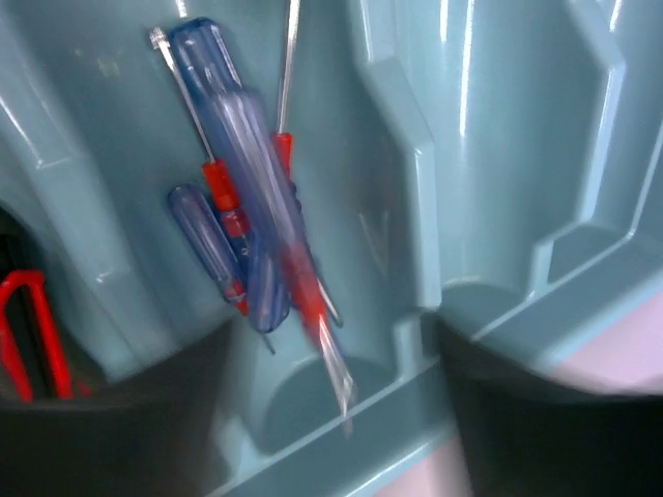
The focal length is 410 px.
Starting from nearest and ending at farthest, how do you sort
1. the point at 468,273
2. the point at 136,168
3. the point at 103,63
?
the point at 103,63 < the point at 136,168 < the point at 468,273

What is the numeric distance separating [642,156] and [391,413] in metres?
0.26

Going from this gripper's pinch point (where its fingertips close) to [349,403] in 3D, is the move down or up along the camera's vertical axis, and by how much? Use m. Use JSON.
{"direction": "down", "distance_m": 0.074}

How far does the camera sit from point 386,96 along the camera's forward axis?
15.8 centimetres

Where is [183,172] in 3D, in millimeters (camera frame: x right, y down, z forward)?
(-67, -34, 177)

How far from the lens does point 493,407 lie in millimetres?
66

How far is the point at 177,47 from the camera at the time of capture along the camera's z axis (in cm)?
15.3

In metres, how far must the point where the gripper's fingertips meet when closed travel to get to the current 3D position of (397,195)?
0.06

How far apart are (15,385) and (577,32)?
28.6cm

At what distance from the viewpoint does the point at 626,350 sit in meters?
0.34

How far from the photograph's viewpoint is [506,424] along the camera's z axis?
2.44 inches

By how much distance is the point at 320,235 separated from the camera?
22.4 cm

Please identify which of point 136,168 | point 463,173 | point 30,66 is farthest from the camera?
point 463,173

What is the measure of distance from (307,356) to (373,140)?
0.17 m

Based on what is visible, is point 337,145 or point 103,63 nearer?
point 103,63

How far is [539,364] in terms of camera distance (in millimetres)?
275

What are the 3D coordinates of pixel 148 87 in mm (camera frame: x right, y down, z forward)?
(-73, -64, 157)

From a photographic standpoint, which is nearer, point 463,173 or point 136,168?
point 136,168

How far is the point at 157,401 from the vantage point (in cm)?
6.6

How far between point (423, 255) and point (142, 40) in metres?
0.14

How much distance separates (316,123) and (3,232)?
12.8cm

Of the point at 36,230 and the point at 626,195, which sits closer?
the point at 36,230

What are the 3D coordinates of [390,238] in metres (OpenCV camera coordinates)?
(0.026, -0.006, 0.196)

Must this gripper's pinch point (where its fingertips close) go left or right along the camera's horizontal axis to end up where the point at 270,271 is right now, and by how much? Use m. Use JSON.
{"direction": "left", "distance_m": 0.030}

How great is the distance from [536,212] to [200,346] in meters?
0.23

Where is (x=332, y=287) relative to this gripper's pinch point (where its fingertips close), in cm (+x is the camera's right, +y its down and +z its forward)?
(-0.1, -0.2, 9.7)

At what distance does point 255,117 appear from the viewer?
0.17m
